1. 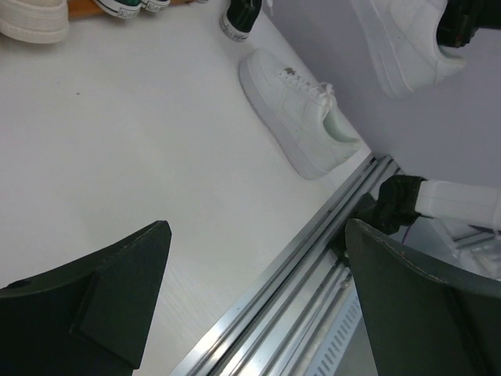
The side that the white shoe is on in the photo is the left.
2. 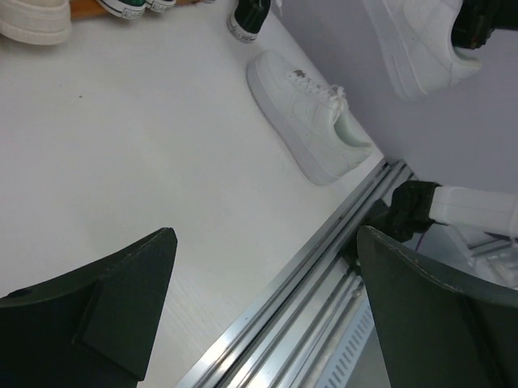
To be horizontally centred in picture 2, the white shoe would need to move right.
